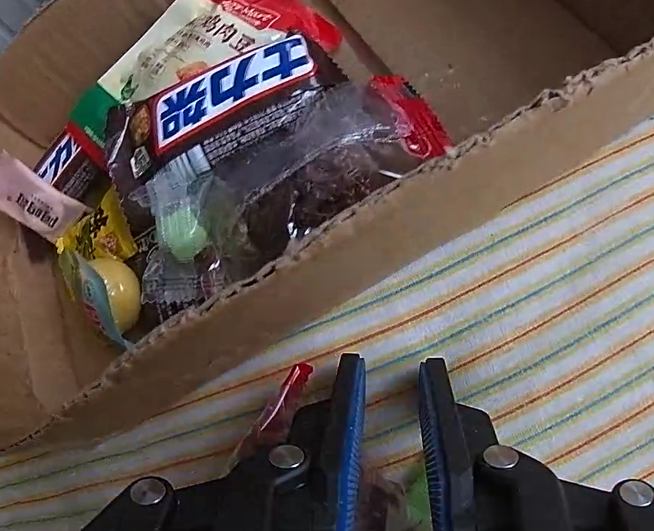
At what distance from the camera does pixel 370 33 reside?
5.38 inches

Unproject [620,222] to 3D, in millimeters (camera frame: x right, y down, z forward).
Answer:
(77, -11, 99)

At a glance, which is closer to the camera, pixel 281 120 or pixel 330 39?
pixel 281 120

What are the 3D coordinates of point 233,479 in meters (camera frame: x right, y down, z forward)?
(-0.017, 0.036, 0.069)

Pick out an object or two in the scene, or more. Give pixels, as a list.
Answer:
- cardboard box (528,153)

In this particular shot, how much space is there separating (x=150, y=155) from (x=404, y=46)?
0.282ft

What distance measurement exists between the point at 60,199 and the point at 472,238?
0.444 ft

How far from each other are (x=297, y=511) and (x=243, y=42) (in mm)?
128

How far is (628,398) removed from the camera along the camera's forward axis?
0.284ft

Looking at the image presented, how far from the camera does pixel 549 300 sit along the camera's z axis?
100 millimetres

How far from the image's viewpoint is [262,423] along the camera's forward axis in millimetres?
110

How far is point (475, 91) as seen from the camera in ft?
0.39

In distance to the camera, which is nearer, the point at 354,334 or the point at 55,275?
the point at 354,334

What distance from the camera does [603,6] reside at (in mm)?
104

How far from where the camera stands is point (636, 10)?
0.09m

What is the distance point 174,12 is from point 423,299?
132 mm

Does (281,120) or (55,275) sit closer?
(281,120)

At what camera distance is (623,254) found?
0.10 m
